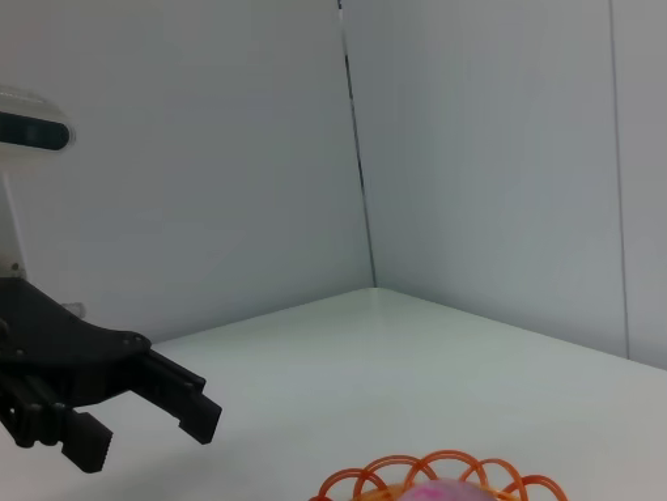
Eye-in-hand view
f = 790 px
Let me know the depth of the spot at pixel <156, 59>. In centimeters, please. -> 82.1 cm
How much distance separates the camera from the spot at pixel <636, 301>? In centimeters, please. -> 61.3 cm
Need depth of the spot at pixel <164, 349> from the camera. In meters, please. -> 0.822 m
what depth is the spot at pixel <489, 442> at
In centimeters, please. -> 50.9 cm
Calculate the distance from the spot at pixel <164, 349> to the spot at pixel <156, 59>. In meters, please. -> 0.298 m
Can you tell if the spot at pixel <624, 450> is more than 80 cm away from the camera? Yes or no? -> no
